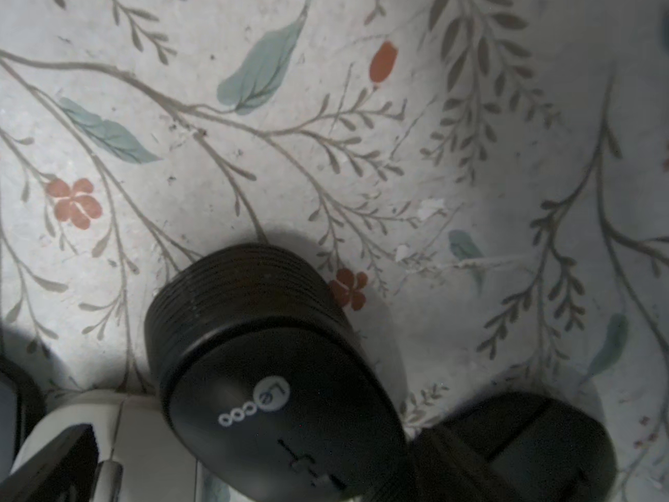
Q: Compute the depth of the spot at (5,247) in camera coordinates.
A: around 8.6 cm
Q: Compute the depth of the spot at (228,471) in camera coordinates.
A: around 9.5 cm
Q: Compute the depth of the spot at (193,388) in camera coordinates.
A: around 8.2 cm
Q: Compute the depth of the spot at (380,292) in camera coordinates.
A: around 12.0 cm
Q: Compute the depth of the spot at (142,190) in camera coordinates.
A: around 9.1 cm
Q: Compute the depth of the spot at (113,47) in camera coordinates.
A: around 7.8 cm
